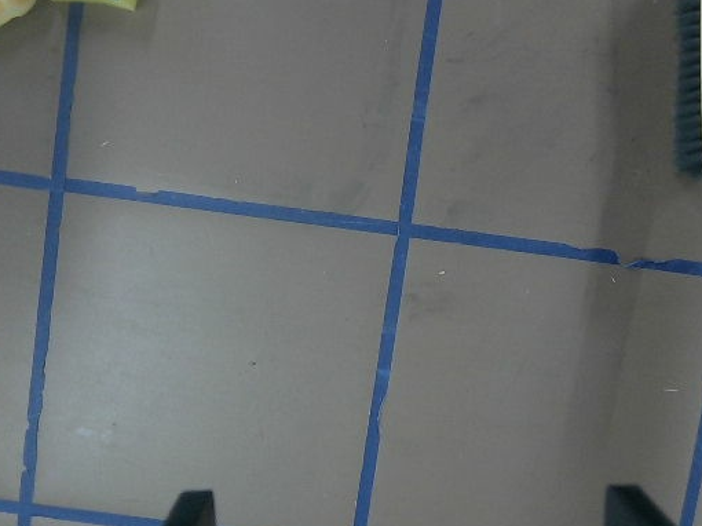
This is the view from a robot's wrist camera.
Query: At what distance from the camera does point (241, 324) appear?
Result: About 45.8cm from the camera.
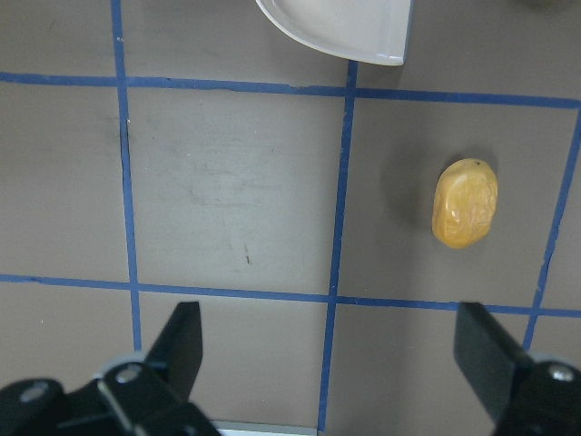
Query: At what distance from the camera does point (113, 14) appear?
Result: About 41.5cm from the camera.
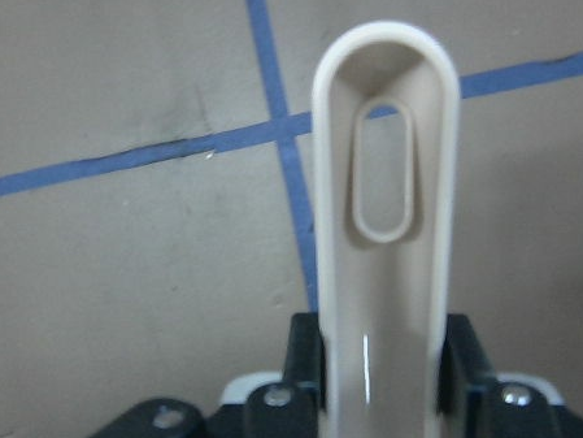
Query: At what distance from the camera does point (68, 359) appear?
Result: About 32.6cm from the camera.
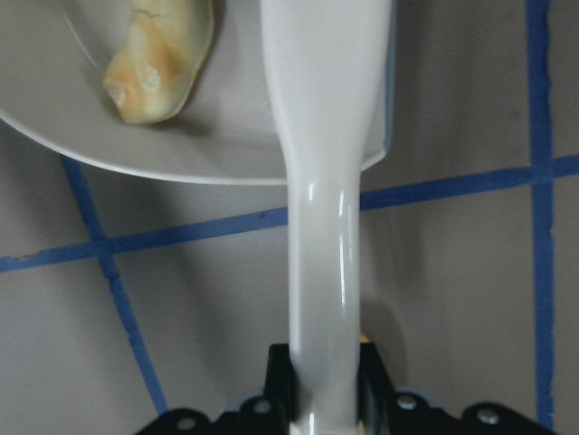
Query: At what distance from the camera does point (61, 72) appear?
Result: About 20.2cm from the camera.
